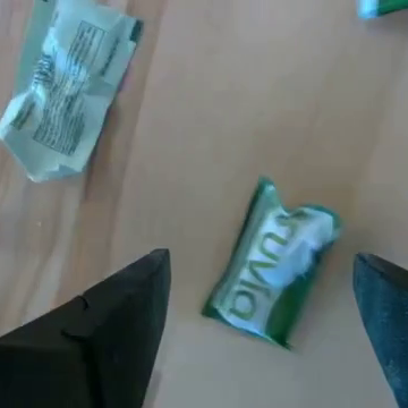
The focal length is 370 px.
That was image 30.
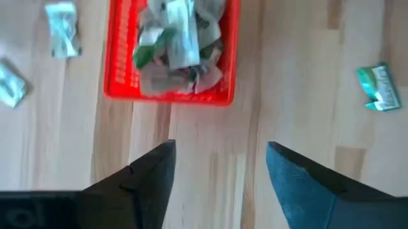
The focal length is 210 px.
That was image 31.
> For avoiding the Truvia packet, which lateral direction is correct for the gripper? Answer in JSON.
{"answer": "left"}
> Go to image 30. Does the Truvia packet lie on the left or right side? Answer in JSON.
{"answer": "right"}
